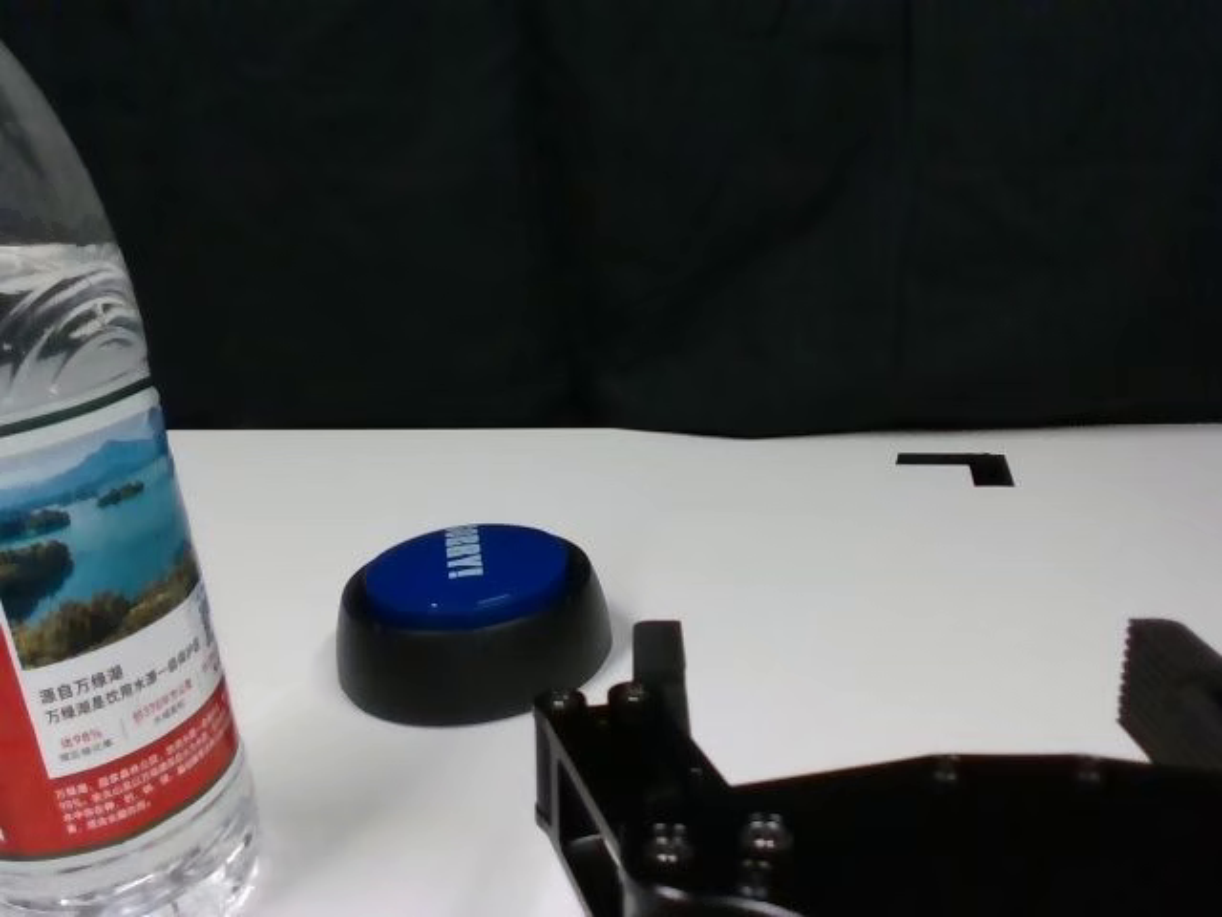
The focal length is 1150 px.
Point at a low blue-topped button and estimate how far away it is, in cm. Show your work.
Location: (461, 577)
Endpoints: (365, 583), (565, 571)
Size in the image = √((565 - 365)² + (583 - 571)²) = 200 px
Physical size ≈ 6.2 cm
Distance = focal length × physical size / size in the image = 1150 × 6.2 / 200 = 35.6 cm
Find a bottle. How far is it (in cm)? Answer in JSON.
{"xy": [125, 778], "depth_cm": 23.7}
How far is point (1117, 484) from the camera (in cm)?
48.3
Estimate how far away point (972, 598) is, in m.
0.395
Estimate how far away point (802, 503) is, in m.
0.487
